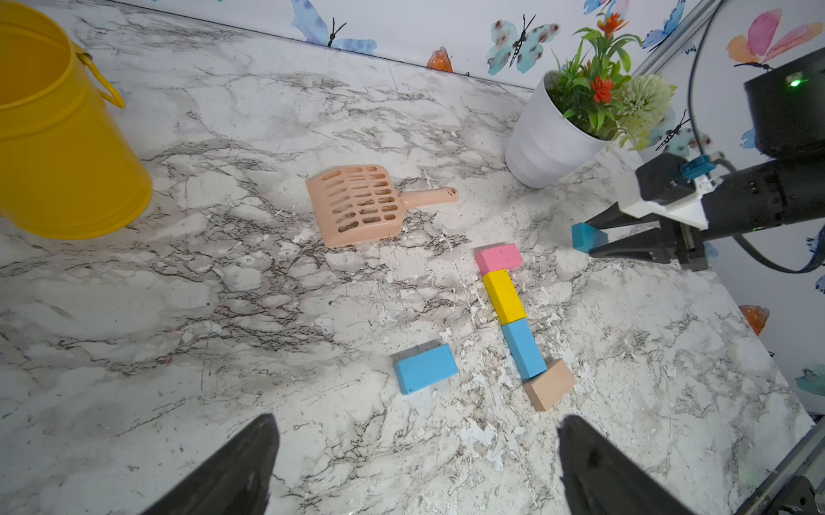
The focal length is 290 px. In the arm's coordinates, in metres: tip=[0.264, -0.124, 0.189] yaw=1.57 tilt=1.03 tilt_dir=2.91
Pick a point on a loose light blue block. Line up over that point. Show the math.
Loose light blue block: at (426, 368)
Spot straight below the gripper: (341, 434)
Gap right in the picture ≈ 0.071 m
Gap up in the picture ≈ 0.052 m
Picture right, in the arm's axes = (cos(yaw), sin(yaw)) = (cos(1.57), sin(1.57)) = (0.001, 1.000)
Picture up, in the arm's axes = (-sin(yaw), cos(yaw)) = (-1.000, 0.001)
Move = gap right × picture right + gap up × picture up = 0.071 × (0.001, 1.000) + 0.052 × (-1.000, 0.001) = (-0.052, 0.071) m
New position = tip + move = (0.264, -0.124) + (-0.052, 0.071) = (0.212, -0.053) m
Length of the move = √((-0.052)² + 0.071²) = 0.088 m
Already lined up (within 0.02 m)? 0.088 ≥ 0.02, so no
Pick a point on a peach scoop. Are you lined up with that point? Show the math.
Peach scoop: at (358, 205)
Spot straight below the gripper: (341, 434)
Gap right in the picture ≈ -0.011 m (measured parallel to the ground, though from here the point appears right of the landing spot)
Gap up in the picture ≈ 0.204 m
Picture right, in the arm's axes = (cos(yaw), sin(yaw)) = (cos(1.57), sin(1.57)) = (0.001, 1.000)
Picture up, in the arm's axes = (-sin(yaw), cos(yaw)) = (-1.000, 0.001)
Move = gap right × picture right + gap up × picture up = -0.011 × (0.001, 1.000) + 0.204 × (-1.000, 0.001) = (-0.204, -0.011) m
New position = tip + move = (0.264, -0.124) + (-0.204, -0.011) = (0.060, -0.135) m
Length of the move = √((-0.204)² + (-0.011)²) = 0.204 m
Lined up (within 0.02 m)? 0.204 ≥ 0.02, so no
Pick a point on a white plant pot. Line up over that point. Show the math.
White plant pot: at (545, 143)
Spot straight below the gripper: (341, 434)
Gap right in the picture ≈ 0.229 m
Gap up in the picture ≈ 0.332 m
Picture right, in the arm's axes = (cos(yaw), sin(yaw)) = (cos(1.57), sin(1.57)) = (0.001, 1.000)
Picture up, in the arm's axes = (-sin(yaw), cos(yaw)) = (-1.000, 0.001)
Move = gap right × picture right + gap up × picture up = 0.229 × (0.001, 1.000) + 0.332 × (-1.000, 0.001) = (-0.332, 0.229) m
New position = tip + move = (0.264, -0.124) + (-0.332, 0.229) = (-0.068, 0.105) m
Length of the move = √((-0.332)² + 0.229²) = 0.403 m
Already lined up (within 0.02 m)? 0.403 ≥ 0.02, so no
